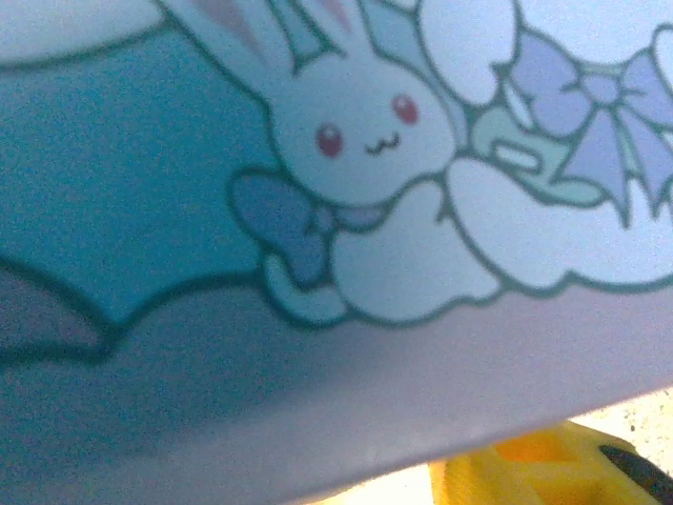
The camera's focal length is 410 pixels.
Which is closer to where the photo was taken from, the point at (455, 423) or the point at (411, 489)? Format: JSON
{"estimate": "point at (455, 423)"}
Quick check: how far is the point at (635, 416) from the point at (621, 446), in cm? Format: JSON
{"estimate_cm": 9.3}
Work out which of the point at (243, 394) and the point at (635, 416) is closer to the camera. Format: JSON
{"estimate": "point at (243, 394)"}
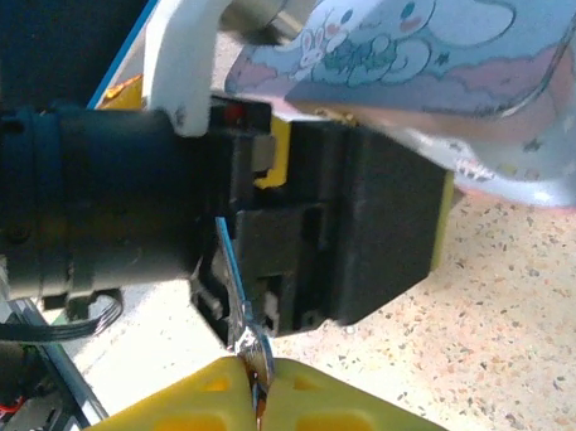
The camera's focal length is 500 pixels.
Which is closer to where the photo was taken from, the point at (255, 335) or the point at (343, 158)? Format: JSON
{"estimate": "point at (255, 335)"}
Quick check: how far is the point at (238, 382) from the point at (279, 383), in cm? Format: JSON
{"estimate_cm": 0.7}
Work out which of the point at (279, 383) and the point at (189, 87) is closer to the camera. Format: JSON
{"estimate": "point at (279, 383)"}
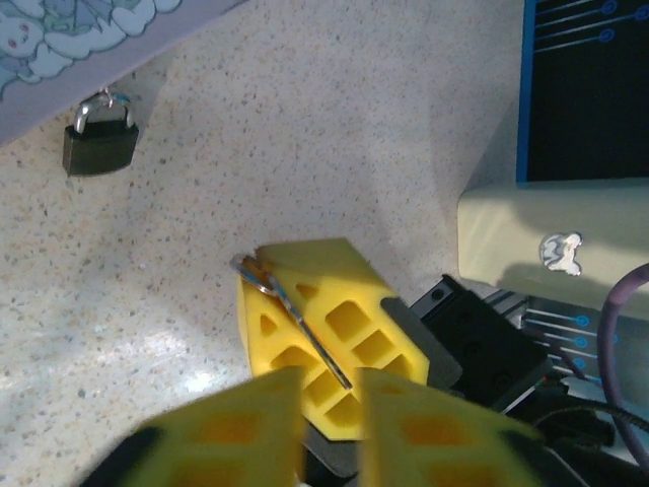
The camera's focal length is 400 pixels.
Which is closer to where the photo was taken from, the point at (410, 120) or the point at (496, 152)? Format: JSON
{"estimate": "point at (410, 120)"}
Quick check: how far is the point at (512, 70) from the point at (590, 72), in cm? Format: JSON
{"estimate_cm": 12.4}
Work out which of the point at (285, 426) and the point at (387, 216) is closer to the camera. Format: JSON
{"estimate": "point at (285, 426)"}
